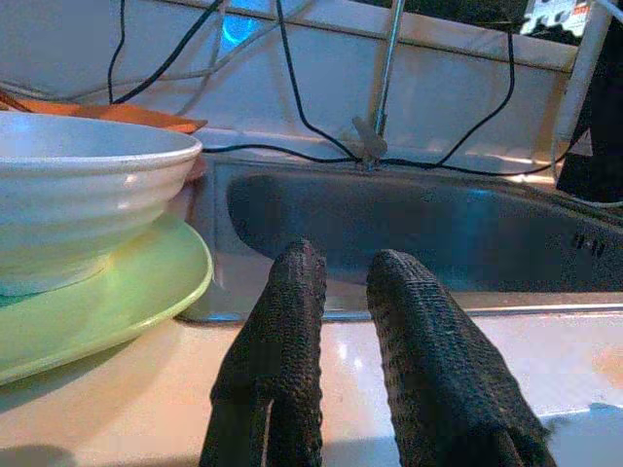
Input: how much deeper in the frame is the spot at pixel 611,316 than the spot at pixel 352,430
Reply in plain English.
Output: Just about 0.104 m.
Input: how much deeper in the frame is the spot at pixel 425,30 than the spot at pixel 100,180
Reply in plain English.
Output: Just about 0.448 m.
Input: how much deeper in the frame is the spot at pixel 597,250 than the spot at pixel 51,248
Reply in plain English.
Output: Just about 0.340 m.
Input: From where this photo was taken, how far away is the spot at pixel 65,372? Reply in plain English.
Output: Depth: 0.135 m.
